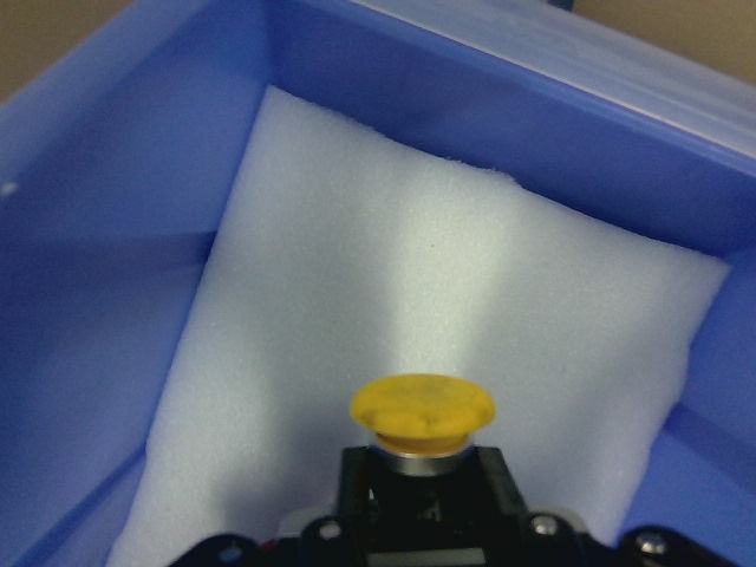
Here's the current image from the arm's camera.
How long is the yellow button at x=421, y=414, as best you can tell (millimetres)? 39mm.
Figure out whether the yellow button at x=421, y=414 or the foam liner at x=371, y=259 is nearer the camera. The yellow button.
